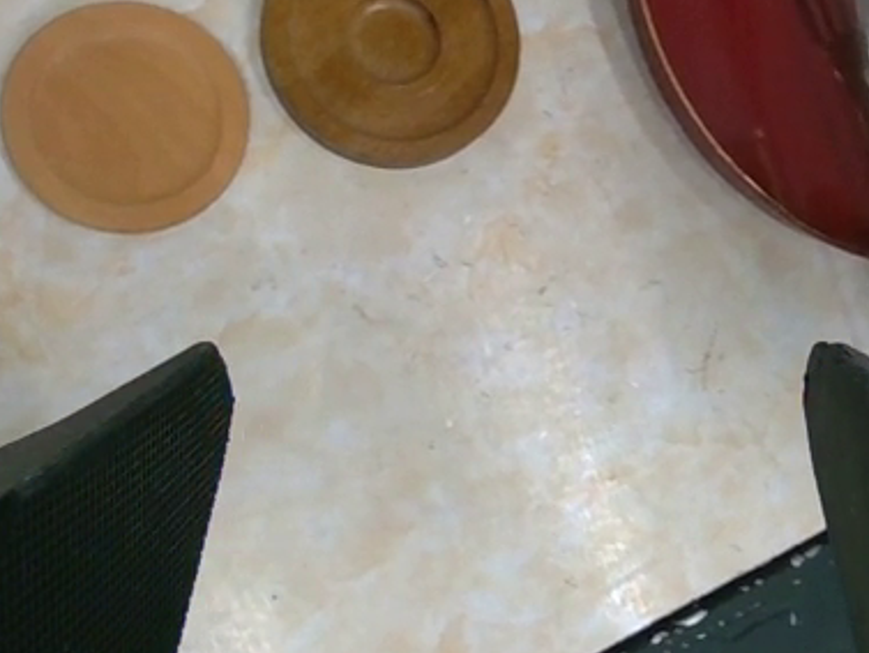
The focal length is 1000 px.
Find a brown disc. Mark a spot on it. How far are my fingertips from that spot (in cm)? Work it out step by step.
Where the fingertips would meet: at (516, 370), depth ≈ 14.9 cm
Brown disc: at (388, 8), depth ≈ 42.0 cm
Ahead = object depth - fingertip depth = 42.0 - 14.9 = 27.1 cm
Right of the fingertips ≈ -5.4 cm
Down from the fingertips ≈ -11.7 cm
Straight-line distance = √(ahead² + right² + down²) = √(27.1² + (-5.4)² + (-11.7)²) = 30.0 cm
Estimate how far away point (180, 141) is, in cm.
38.6
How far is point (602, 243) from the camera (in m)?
0.445
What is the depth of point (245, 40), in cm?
40.5
